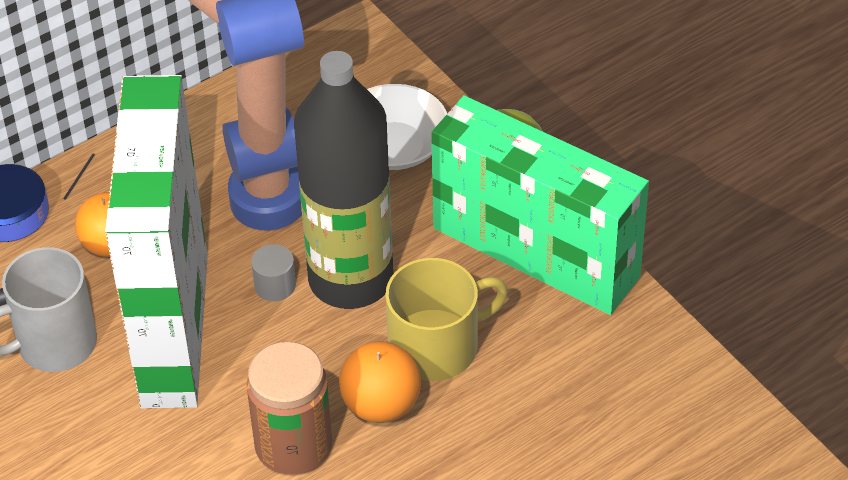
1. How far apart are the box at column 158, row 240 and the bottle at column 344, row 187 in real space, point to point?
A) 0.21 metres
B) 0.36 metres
A) 0.21 metres
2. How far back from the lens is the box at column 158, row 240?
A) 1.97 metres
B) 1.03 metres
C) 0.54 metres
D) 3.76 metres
A) 1.97 metres
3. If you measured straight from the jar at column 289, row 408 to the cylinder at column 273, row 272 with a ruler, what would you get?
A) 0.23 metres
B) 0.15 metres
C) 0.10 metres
A) 0.23 metres
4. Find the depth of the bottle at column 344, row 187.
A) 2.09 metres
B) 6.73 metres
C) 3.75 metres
A) 2.09 metres
